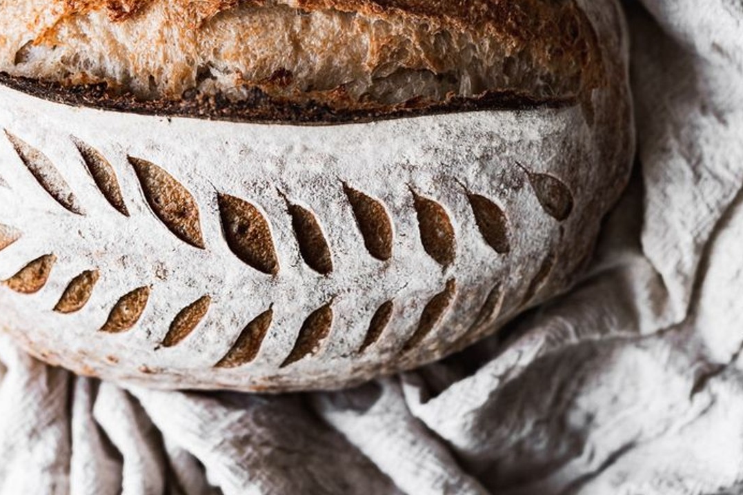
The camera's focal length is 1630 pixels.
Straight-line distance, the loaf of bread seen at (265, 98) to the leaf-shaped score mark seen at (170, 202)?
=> Approx. 4.7 cm.
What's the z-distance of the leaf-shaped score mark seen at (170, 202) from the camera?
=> Approx. 53.4 cm.
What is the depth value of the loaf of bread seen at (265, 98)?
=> Approx. 53.1 cm.
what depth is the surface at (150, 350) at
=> Approx. 55.7 cm.
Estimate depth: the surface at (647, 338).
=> Approx. 61.7 cm.
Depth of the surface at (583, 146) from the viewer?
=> Approx. 55.7 cm.
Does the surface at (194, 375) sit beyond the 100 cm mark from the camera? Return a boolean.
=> False
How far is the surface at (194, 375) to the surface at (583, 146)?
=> Approx. 15.7 cm.
